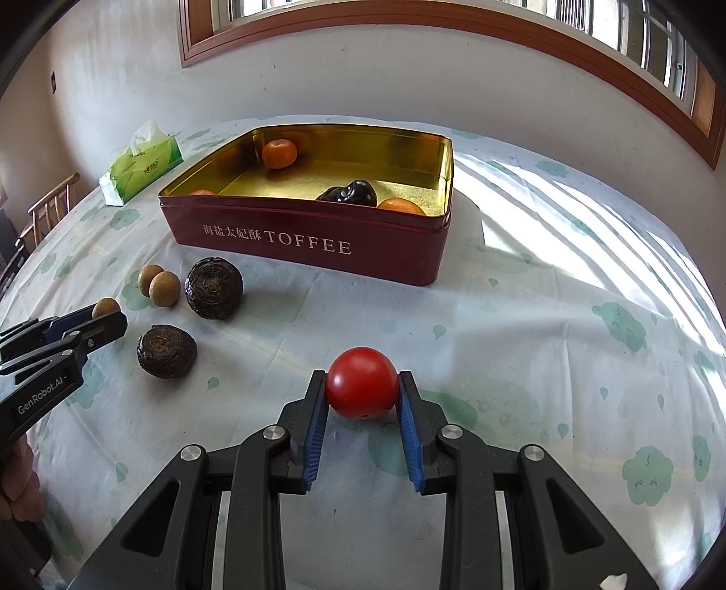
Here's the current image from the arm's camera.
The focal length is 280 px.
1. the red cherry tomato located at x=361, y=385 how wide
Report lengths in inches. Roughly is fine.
~1 in
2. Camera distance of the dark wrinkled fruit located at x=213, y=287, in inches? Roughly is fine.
~6 in
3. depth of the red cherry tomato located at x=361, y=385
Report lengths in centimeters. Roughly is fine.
~10 cm
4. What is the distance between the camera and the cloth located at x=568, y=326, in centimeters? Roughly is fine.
~15 cm
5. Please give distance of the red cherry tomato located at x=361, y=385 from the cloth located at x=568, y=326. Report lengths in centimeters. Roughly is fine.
~15 cm
